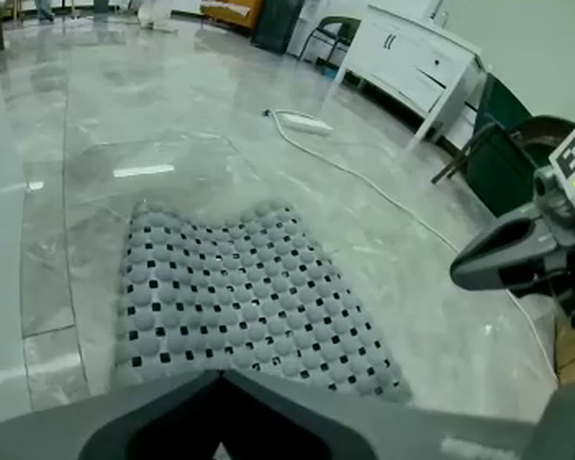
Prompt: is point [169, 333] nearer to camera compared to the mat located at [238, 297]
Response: Yes

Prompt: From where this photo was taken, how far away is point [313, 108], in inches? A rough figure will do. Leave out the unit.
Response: 45

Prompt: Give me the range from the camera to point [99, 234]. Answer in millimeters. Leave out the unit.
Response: 284

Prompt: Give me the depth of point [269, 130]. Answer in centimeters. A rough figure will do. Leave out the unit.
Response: 76

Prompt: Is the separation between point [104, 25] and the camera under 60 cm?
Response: No

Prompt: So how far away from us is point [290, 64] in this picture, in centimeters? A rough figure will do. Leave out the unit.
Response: 201

